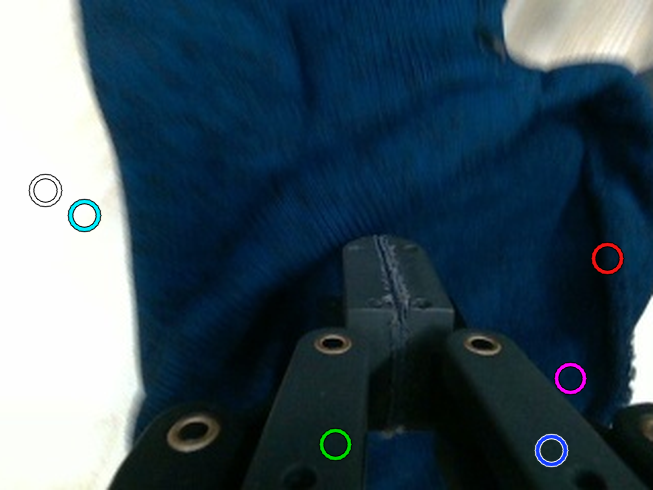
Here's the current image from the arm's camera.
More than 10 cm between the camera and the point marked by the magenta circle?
Yep.
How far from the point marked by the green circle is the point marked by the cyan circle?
15.9 cm.
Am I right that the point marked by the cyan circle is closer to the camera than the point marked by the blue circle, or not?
Nope.
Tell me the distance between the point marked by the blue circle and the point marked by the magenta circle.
13.7 cm.
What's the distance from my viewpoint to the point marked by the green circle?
5.2 cm.
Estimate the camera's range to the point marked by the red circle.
16.6 cm.
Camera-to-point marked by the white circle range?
17.7 cm.
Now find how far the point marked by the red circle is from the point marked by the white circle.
22.0 cm.
